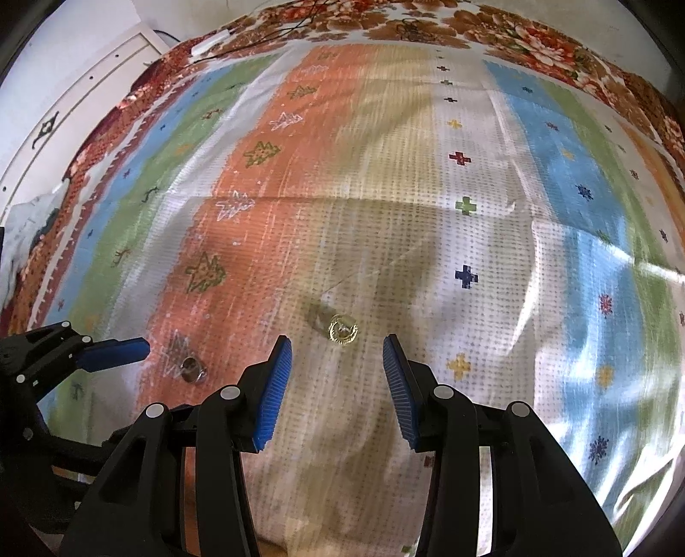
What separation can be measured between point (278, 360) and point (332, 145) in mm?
204

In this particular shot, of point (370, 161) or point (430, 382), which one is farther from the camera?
point (370, 161)

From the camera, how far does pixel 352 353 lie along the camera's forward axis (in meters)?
0.151

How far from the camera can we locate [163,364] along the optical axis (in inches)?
6.41

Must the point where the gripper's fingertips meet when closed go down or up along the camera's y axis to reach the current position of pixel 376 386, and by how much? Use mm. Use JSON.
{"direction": "down", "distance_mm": 24}

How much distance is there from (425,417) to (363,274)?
0.111 m

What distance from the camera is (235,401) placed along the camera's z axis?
0.071 meters

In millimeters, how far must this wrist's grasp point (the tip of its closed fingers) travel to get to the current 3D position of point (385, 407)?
43

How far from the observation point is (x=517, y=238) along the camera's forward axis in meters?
0.158

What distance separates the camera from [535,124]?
0.211 meters

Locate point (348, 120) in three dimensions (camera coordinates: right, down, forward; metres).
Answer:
(0.008, -0.168, 0.239)

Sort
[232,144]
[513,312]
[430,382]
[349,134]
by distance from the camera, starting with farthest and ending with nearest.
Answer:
[232,144] → [349,134] → [513,312] → [430,382]

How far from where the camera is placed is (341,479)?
12.1 centimetres

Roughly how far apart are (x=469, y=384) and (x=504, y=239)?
4.07 inches

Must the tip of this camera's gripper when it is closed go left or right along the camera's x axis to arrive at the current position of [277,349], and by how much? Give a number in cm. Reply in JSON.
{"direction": "left", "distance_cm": 2.8}

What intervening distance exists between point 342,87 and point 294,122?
92mm

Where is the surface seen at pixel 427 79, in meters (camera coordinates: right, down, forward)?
(0.115, -0.269, 0.262)

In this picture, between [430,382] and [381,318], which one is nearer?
[430,382]

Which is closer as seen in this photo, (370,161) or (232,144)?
(370,161)

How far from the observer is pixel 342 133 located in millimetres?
230

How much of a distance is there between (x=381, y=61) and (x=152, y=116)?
47.6cm

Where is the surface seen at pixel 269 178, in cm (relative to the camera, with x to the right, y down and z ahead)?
(-6.5, -9.3, 22.0)

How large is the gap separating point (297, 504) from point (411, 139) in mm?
299

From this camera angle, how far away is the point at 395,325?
153 millimetres

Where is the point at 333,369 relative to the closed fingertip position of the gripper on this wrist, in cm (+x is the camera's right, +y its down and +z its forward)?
(-0.6, 1.6, 2.0)

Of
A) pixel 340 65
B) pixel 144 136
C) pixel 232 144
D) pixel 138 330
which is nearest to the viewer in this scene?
pixel 138 330

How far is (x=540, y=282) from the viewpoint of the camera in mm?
145
